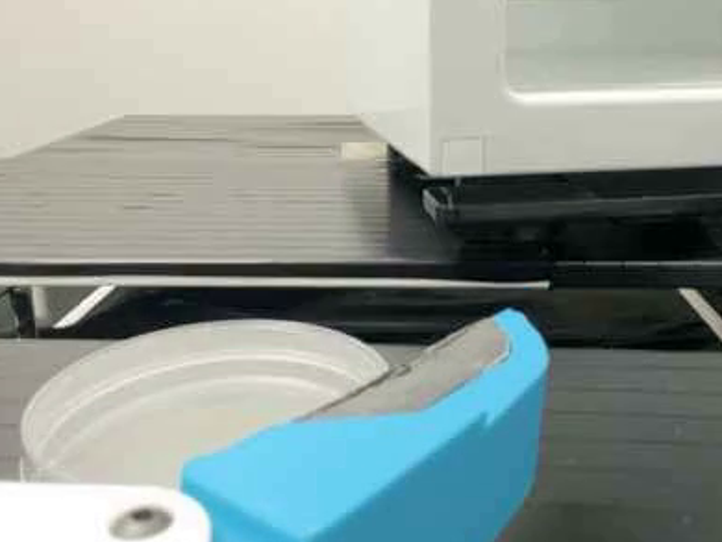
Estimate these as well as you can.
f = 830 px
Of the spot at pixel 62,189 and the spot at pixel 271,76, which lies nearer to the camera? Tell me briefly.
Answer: the spot at pixel 62,189
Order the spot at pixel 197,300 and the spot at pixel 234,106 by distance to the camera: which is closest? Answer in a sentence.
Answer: The spot at pixel 197,300 is the nearer one.
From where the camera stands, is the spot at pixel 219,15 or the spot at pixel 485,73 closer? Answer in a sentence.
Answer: It looks like the spot at pixel 485,73 is nearer.
